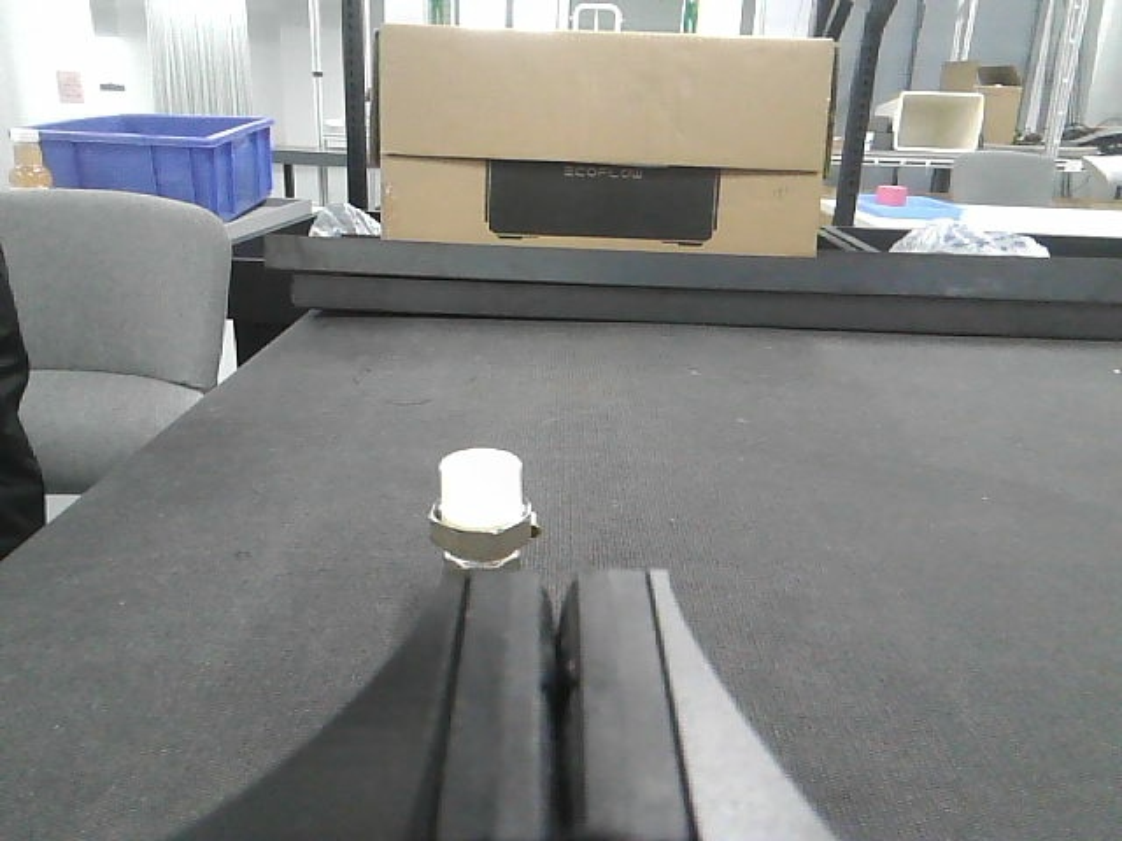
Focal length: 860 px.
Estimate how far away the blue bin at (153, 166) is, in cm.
150.1
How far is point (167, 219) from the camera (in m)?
1.185
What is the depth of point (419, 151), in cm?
92.9
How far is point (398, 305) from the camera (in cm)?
94.8
